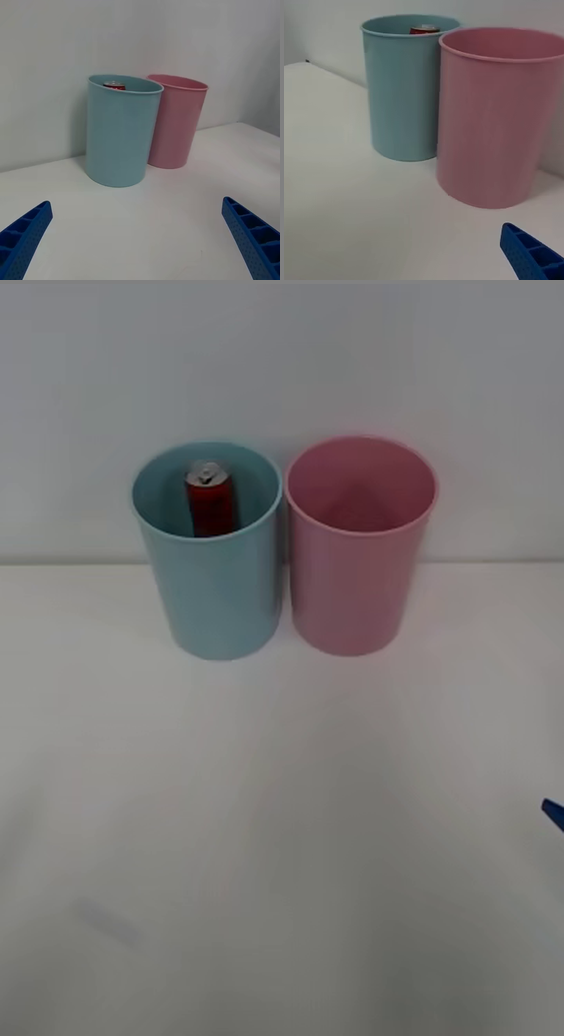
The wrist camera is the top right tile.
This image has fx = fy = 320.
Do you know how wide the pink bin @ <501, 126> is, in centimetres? Best guess: 14.2 cm.
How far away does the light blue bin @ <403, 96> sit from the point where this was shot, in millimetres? It's 499 mm away.
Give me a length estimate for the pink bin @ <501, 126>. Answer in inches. Best guess, 10.3 in.
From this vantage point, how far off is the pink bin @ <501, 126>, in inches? Estimated at 15.3 in.
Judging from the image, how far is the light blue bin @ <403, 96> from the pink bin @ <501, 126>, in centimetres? That's roughly 16.5 cm.
